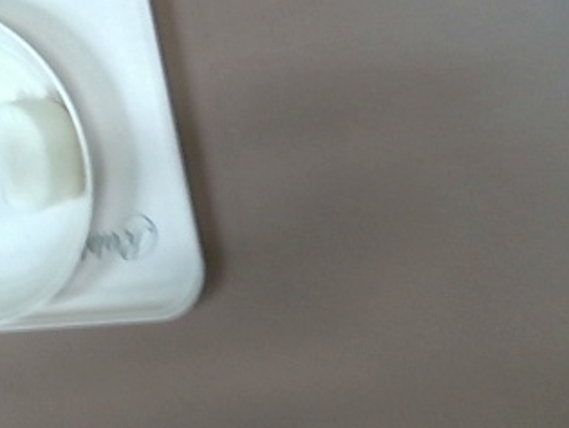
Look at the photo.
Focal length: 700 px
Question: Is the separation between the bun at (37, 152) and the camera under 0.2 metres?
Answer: No.

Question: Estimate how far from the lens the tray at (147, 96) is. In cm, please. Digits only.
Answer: 39.0

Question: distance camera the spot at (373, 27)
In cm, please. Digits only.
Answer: 35.9

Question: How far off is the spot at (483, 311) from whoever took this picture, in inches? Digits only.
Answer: 15.1

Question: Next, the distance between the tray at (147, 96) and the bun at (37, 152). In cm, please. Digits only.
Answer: 7.7

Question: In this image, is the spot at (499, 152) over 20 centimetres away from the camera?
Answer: Yes.

